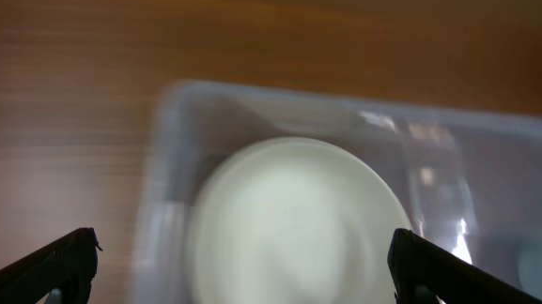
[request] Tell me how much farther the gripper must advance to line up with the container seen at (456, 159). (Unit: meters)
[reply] 0.277
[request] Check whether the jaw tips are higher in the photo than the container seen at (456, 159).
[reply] no
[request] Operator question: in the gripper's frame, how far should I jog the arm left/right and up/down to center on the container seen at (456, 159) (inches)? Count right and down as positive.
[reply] (11.0, 5.2)
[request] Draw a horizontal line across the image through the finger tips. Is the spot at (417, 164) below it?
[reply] no
